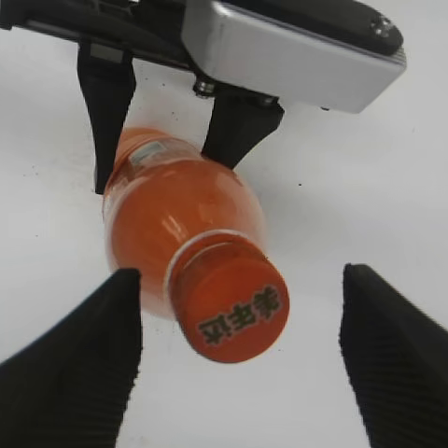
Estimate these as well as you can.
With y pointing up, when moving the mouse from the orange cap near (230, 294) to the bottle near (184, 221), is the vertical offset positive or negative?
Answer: positive
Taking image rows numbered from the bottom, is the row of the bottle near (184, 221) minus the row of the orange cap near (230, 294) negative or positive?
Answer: positive
